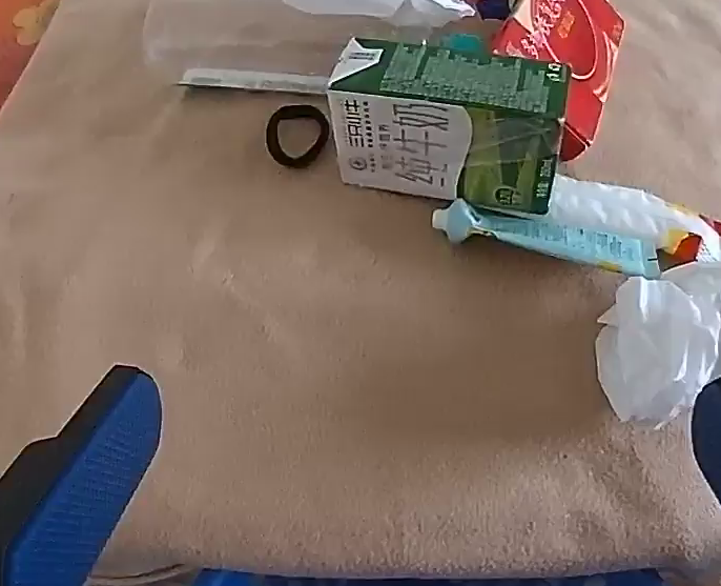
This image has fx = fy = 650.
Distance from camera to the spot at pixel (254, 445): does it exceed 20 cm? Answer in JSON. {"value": true}
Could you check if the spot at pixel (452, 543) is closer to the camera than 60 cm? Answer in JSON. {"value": true}
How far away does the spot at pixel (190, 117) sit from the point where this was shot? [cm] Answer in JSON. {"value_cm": 34.4}
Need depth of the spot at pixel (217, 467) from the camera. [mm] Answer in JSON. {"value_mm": 251}
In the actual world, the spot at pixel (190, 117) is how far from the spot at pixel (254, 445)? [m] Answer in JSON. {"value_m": 0.188}
